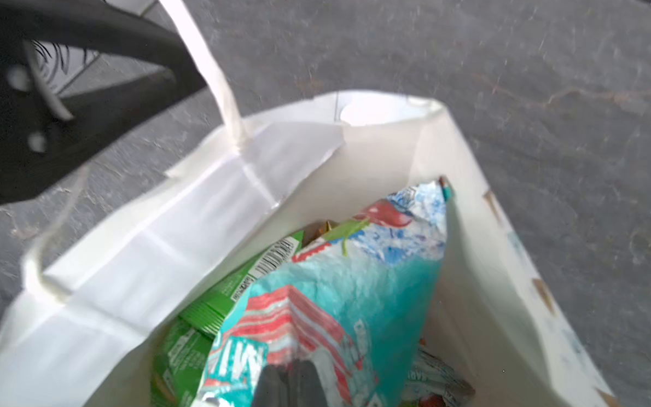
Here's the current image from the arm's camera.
Which one's nearer, pixel (x=550, y=173) or the teal crinkly packet at (x=339, y=294)?
Answer: the teal crinkly packet at (x=339, y=294)
Verify: the tall white paper bag at (x=136, y=243) has smaller depth from the camera than pixel (x=618, y=3). (yes/no)
Answer: yes
Taking pixel (x=90, y=241) as the closer one, how much farther is pixel (x=608, y=359)?
Answer: 208 millimeters
Quick one: depth of pixel (x=498, y=222)?
Answer: 114 millimeters
what is distance of pixel (x=30, y=111) to the camera
Answer: 101 millimeters
What's the distance from my viewpoint to pixel (x=308, y=124)?
Answer: 124 millimeters
